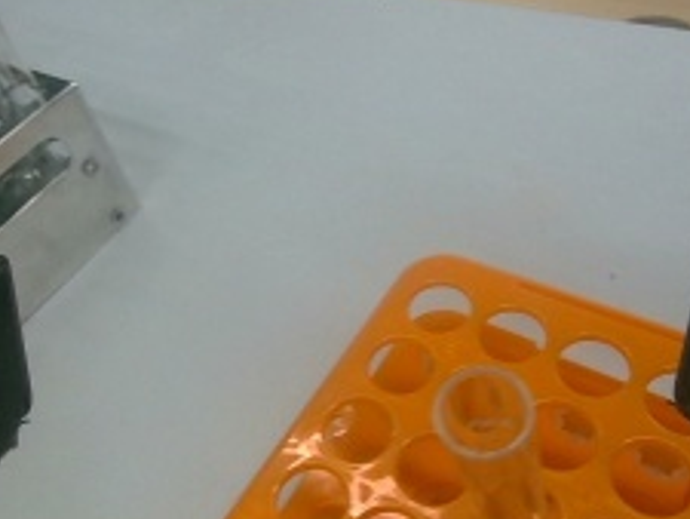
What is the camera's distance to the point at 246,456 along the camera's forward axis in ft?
0.76

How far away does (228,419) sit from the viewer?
24.2 centimetres

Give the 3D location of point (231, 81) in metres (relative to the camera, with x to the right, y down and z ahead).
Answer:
(-0.066, -0.103, 0.387)

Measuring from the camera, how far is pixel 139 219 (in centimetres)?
32.3

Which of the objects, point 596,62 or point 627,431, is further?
point 596,62

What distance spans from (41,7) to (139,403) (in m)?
0.39

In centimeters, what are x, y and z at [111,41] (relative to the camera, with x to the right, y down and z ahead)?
(-15.9, -14.8, 44.8)

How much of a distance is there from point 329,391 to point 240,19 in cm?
31.9

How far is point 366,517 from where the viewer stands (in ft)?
0.53

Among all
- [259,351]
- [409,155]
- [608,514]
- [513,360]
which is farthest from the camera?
[409,155]

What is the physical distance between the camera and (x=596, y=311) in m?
0.19

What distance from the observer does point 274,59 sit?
39.5 centimetres

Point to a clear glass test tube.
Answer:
[495,446]

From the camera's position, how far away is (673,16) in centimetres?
38.5

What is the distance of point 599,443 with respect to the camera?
16.4cm

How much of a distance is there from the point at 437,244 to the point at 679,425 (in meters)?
0.13

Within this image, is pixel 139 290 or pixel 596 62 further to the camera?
pixel 596 62

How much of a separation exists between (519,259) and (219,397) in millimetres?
128
